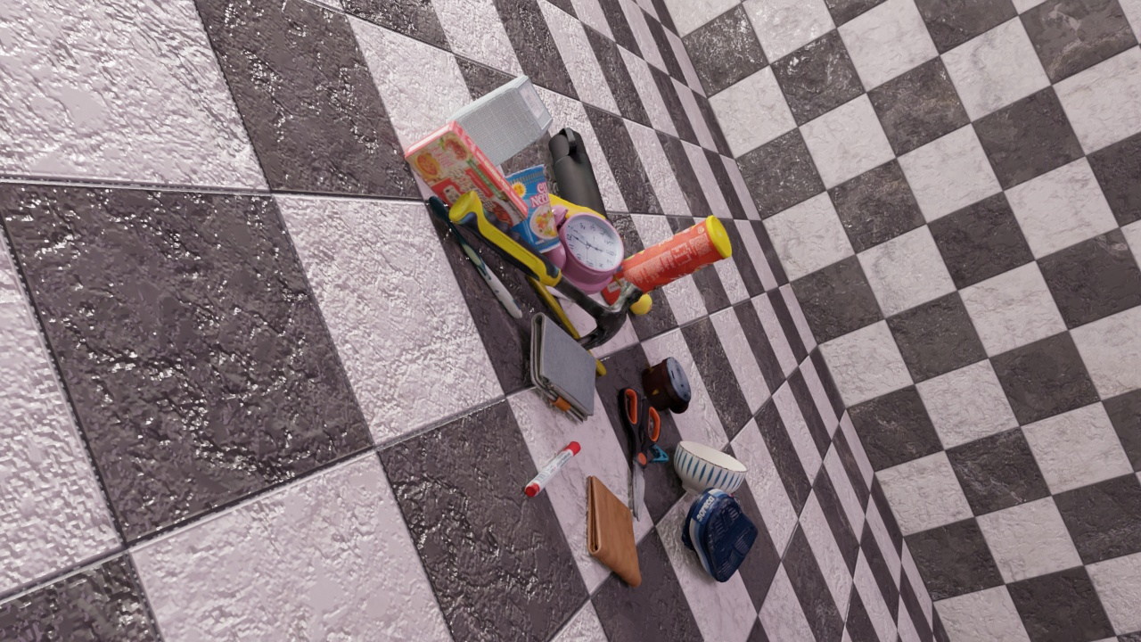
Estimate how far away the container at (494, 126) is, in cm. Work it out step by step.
Edge pixels: (473, 142), (540, 97)
Actual size across the view ~ 11.0 cm
Apparent size = sqrt((540 - 473)**2 + (142 - 97)**2) = 81 px
Focal length ~ 820 px
Distance from the camera = focal length * actual size / apparent size = 820 * 11.0 / 81 = 111.4 cm
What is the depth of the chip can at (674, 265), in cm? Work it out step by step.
Edge pixels: (602, 293), (726, 232)
Actual size across the view ~ 22.5 cm
Apparent size = sqrt((726 - 602)**2 + (293 - 232)**2) = 138 px
Distance from the camera = focal length * actual size / apparent size = 820 * 22.5 / 138 = 133.7 cm
